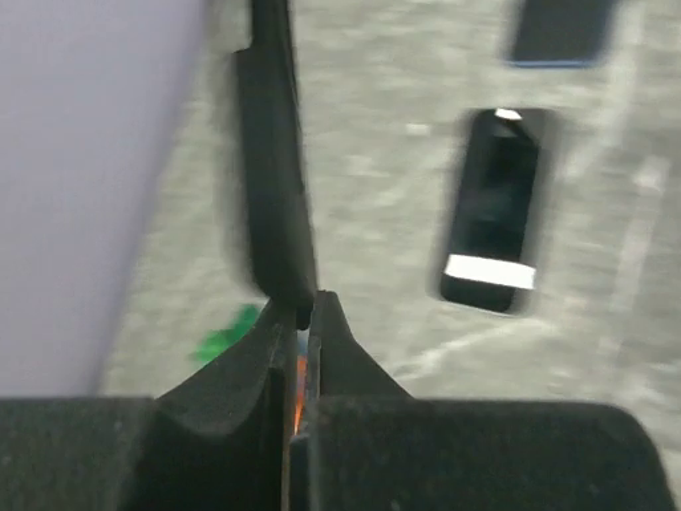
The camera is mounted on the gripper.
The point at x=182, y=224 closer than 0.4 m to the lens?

no

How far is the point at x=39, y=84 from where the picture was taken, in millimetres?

around 579 mm

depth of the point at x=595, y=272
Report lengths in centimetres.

around 37.0 cm

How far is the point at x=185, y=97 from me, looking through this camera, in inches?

around 28.0 in

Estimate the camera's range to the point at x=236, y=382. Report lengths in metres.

around 0.087 m

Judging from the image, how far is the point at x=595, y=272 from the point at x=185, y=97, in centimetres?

around 53.7 cm

